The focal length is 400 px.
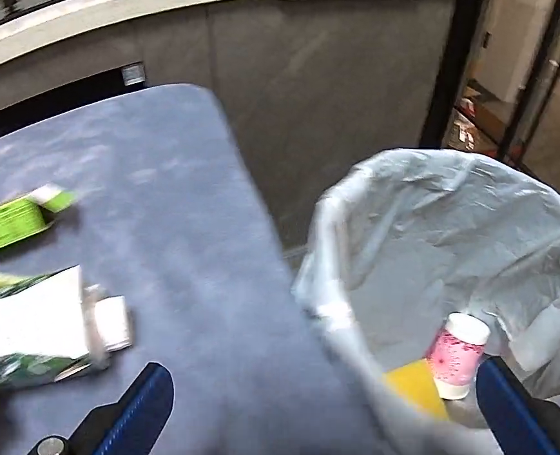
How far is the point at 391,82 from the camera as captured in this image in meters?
0.796

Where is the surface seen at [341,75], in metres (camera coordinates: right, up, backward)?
(0.116, 0.303, -0.743)

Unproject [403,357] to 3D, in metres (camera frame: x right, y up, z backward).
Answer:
(0.137, -0.146, -0.414)

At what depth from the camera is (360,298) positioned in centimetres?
38.3

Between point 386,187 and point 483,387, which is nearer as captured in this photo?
point 483,387

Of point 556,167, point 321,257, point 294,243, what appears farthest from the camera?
point 556,167

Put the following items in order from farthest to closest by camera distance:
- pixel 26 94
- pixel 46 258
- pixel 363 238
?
pixel 26 94 > pixel 363 238 > pixel 46 258

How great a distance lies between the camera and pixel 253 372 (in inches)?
7.69

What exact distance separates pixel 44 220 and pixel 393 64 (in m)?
0.736

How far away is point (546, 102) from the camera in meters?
0.638

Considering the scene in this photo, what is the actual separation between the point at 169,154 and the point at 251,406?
0.698 feet

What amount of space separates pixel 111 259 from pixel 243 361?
114 mm

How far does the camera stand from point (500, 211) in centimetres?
31.5

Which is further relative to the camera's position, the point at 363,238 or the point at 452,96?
the point at 452,96

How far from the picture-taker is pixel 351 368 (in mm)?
186

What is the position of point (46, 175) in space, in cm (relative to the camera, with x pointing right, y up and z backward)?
(-20.9, 4.8, -30.7)

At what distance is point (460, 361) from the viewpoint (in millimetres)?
378

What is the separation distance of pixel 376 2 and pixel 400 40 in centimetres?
11.2

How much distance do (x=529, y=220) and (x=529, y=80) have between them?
0.490 m

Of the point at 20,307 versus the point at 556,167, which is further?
the point at 556,167

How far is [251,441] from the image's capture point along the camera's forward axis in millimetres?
171

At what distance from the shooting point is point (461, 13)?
717 millimetres

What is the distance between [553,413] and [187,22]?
2.128ft
